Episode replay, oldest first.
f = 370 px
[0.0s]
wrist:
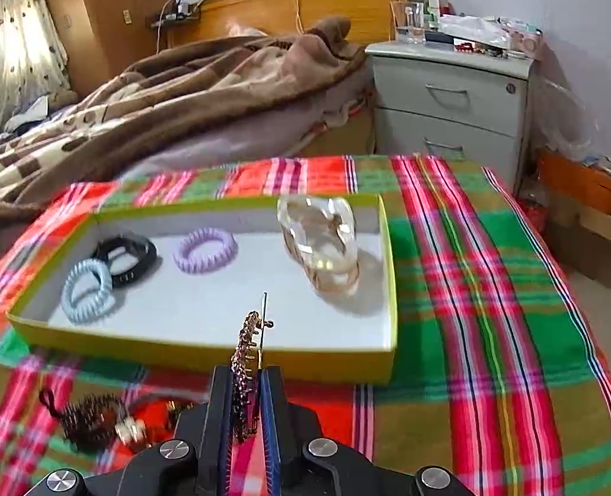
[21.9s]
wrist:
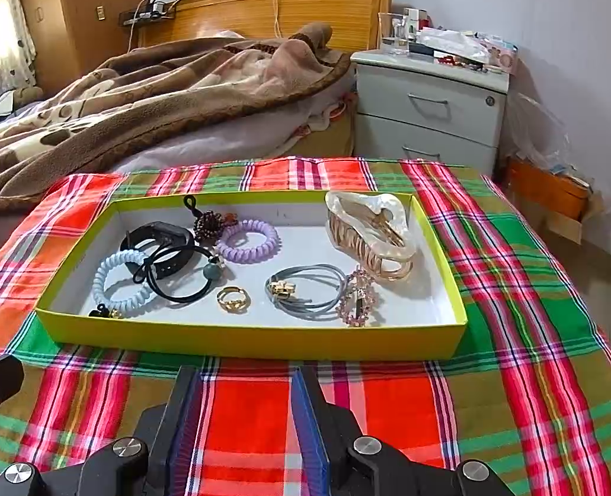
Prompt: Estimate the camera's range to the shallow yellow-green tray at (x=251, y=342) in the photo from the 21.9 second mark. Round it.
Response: 8 in.

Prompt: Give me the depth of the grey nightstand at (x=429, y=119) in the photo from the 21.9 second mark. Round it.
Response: 33 in.

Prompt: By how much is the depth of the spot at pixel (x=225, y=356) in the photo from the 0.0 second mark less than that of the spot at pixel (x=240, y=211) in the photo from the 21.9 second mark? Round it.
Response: 5 in.

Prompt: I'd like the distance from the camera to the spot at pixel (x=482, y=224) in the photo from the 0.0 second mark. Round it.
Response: 11 in.

